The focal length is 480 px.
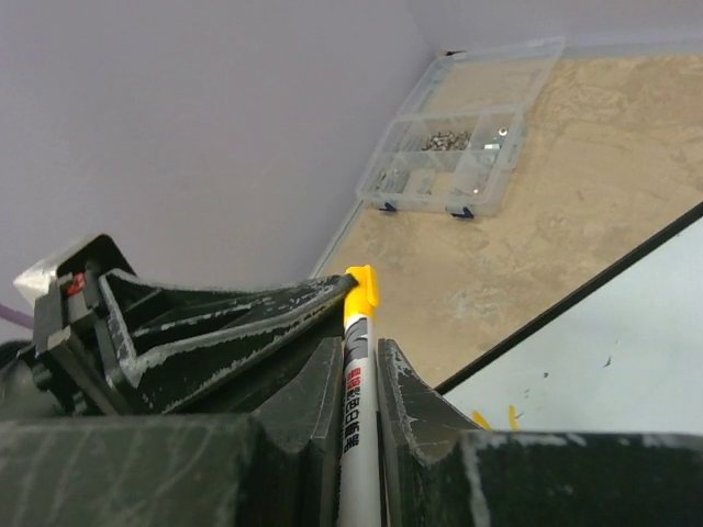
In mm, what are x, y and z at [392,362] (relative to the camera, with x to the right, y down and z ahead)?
(10, 24, 115)

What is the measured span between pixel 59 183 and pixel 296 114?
29.4 cm

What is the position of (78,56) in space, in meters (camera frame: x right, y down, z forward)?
(-0.269, -0.204, 0.478)

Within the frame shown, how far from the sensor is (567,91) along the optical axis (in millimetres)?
560

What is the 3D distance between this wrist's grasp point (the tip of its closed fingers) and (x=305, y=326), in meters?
0.032

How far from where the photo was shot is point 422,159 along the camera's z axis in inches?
23.71

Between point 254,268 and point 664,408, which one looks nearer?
point 664,408

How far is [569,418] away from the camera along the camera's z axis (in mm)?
243

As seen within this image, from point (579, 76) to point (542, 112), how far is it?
0.200ft

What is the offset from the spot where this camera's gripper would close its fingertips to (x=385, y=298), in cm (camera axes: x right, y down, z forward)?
(3.7, 1.3, 42.7)

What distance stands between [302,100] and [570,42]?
35.2 cm

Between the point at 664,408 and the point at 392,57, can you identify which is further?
the point at 392,57

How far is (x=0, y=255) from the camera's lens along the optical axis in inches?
18.95

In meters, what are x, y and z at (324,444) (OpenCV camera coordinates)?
(-0.004, 0.028, 0.074)

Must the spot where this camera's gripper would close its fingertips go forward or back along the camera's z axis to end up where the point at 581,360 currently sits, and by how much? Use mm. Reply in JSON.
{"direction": "forward", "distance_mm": 94}

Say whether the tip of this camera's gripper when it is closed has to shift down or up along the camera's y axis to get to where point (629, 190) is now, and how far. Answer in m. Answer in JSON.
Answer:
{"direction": "up", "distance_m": 0.100}

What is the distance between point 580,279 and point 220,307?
14.38 inches

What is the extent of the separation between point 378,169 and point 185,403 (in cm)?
53.6

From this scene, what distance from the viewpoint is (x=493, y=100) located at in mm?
624

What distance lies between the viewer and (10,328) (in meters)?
0.503

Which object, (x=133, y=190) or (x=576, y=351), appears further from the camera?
(x=133, y=190)

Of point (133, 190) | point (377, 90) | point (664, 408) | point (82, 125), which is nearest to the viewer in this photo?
point (664, 408)

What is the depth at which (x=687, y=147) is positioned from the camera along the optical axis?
44.0cm

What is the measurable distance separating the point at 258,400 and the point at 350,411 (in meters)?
0.073

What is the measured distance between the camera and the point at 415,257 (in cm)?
57.7

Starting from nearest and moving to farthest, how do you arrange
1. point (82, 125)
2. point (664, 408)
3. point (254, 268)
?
point (664, 408) → point (82, 125) → point (254, 268)

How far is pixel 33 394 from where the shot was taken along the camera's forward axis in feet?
0.531
